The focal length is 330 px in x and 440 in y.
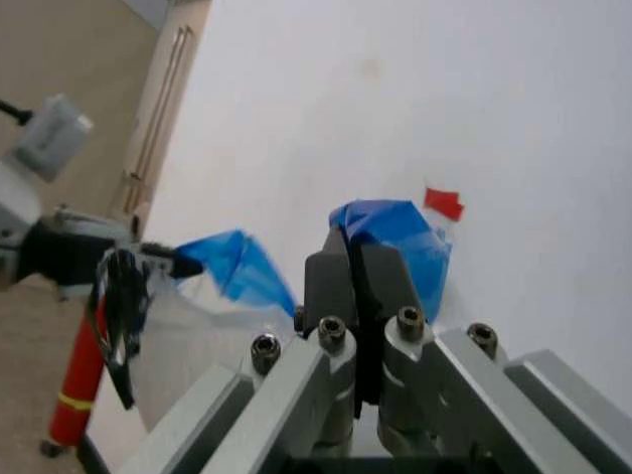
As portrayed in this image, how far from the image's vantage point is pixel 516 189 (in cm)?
44.7

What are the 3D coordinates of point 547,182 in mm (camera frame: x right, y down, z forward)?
(305, -54, 429)

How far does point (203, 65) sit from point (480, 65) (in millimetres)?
730

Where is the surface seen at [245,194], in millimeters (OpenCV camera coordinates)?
(-160, -71, 727)

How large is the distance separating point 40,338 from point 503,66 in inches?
66.56

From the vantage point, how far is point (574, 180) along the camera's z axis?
1.362ft

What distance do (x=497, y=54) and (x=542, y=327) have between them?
0.308 meters

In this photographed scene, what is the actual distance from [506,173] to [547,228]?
77mm

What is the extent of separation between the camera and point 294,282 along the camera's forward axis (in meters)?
0.606

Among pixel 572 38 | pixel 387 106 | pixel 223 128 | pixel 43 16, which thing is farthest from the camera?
pixel 43 16

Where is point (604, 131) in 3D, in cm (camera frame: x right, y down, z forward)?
(36.1, -9.9, 41.0)

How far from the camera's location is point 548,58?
46.0 cm

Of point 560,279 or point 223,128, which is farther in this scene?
point 223,128

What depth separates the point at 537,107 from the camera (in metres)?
0.454

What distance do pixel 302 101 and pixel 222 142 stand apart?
0.773 ft

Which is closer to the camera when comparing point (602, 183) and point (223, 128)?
point (602, 183)

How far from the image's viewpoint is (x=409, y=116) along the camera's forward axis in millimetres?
556

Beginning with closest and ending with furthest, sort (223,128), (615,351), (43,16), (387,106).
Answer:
(615,351)
(387,106)
(223,128)
(43,16)

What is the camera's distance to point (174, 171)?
896 millimetres

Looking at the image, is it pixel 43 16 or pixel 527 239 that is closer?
pixel 527 239

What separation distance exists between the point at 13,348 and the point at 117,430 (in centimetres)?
71.3

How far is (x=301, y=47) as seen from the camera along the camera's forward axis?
0.726 meters

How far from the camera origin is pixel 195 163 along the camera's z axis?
849mm
